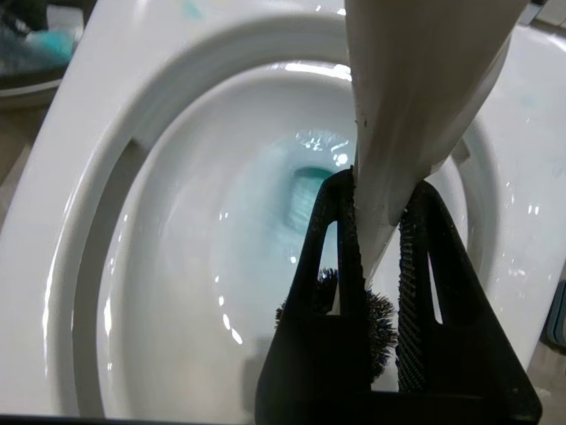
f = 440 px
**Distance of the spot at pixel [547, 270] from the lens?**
Around 29.0 cm

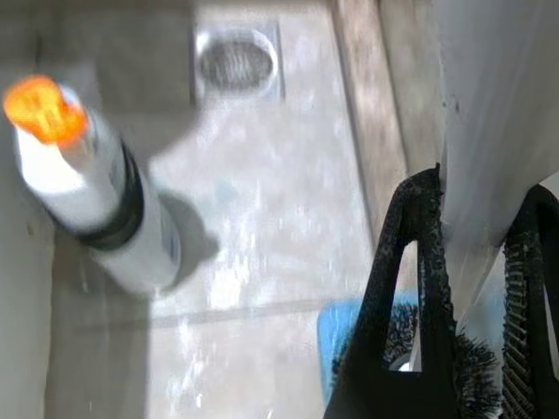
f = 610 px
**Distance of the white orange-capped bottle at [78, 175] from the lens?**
Around 41.4 cm

